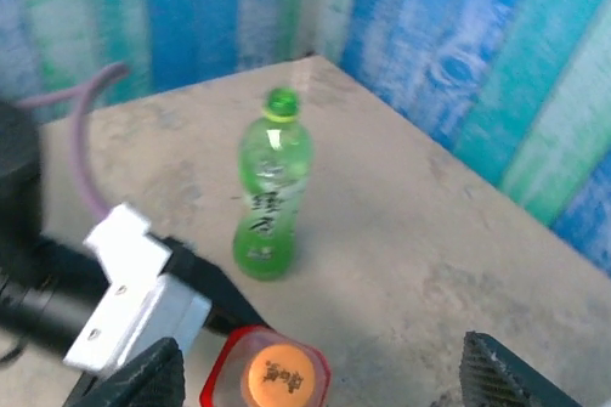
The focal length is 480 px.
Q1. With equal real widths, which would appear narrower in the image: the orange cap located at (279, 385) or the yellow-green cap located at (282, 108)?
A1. The yellow-green cap

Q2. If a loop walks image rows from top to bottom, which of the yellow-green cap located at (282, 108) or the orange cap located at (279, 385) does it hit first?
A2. The yellow-green cap

